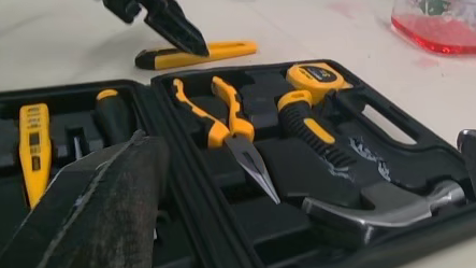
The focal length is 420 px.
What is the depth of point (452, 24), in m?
0.566
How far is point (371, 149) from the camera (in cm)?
30.0
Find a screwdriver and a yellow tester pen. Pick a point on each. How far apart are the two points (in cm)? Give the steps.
Screwdriver: pixel (112, 112), depth: about 30.3 cm
Yellow tester pen: pixel (33, 122), depth: about 28.8 cm
Difference across the image: about 4.8 cm
Depth difference = 30.3 - 28.8 = 1.5 cm
Total distance = sqrt(difference across the image^2 + depth difference^2) = sqrt(4.8^2 + 1.5^2) = 5.0 cm
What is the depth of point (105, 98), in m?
0.315
